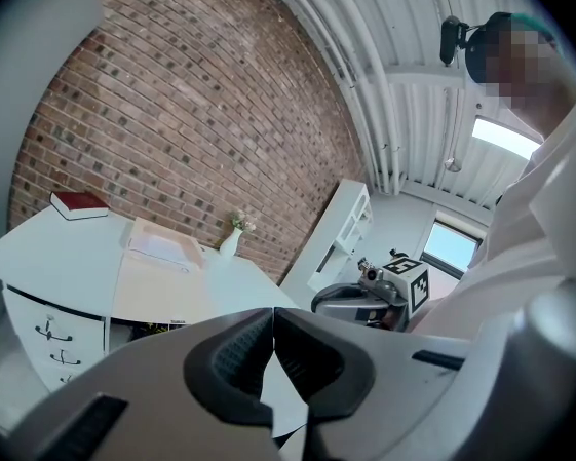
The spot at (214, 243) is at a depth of 100.5 centimetres.
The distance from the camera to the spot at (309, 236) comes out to 184.6 centimetres.
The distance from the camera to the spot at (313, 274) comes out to 160.0 centimetres.
